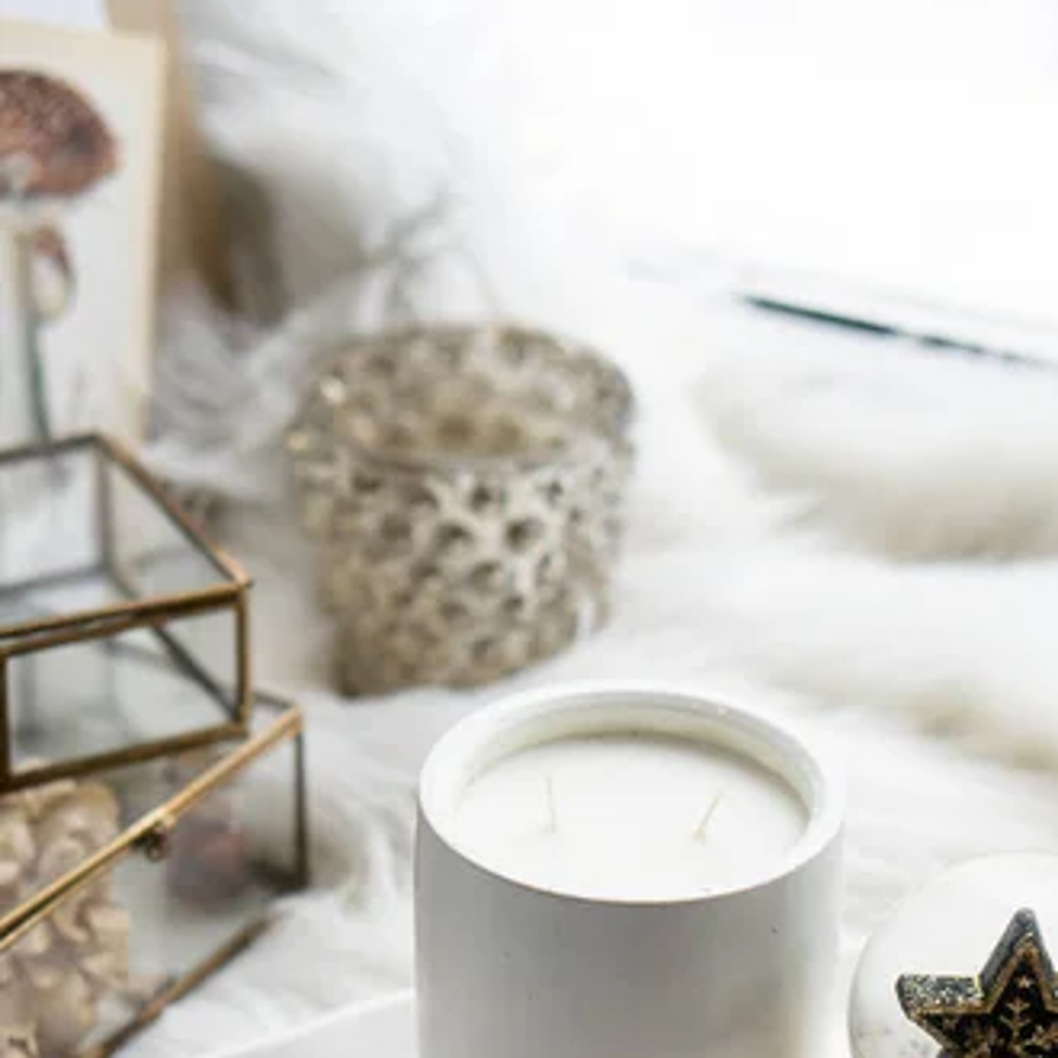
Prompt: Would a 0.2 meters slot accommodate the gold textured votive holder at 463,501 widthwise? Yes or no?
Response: yes

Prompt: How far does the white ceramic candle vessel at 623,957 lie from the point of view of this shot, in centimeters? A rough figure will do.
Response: ~69 centimeters

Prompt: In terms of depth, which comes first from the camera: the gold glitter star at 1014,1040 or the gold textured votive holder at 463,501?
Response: the gold glitter star

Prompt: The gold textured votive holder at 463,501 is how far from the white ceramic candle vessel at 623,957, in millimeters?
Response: ~240 millimeters

